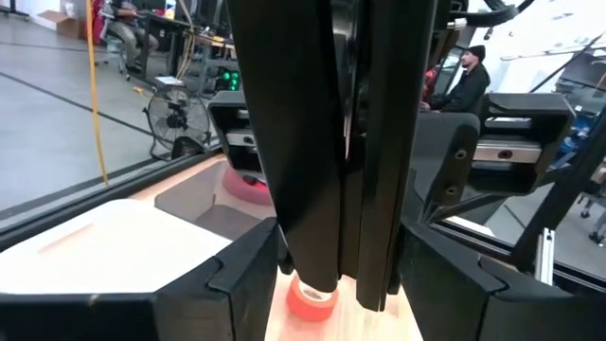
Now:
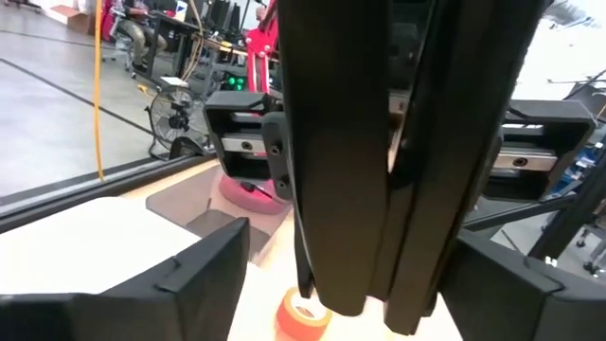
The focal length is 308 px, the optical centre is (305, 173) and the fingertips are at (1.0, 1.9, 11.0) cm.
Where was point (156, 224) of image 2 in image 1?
[166, 222]
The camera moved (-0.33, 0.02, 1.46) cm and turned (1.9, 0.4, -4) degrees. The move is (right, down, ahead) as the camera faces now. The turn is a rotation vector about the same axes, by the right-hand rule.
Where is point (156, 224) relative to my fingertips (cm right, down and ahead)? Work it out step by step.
In image 1: (166, 222)
Lens distortion: small
Without the rotation = (166, 222) rotated by (-1.9, -0.4, 4) degrees = (159, 223)
Shift in x = 159 - 156 = 3 px, too small to triangulate
Depth ~ 31.6 cm
Right of the camera = (x - centre x) * depth / focal length = (156 - 305) * 31.6 / 308 = -15.3 cm
Down from the camera = (y - centre y) * depth / focal length = (224 - 173) * 31.6 / 308 = 5.2 cm
From the fingertips = (right, down, depth) - fingertips = (-15.3, 5.2, 31.6) - (1.0, 1.9, 11.0) = (-16.3, 3.3, 20.6) cm
Between the fingers? no
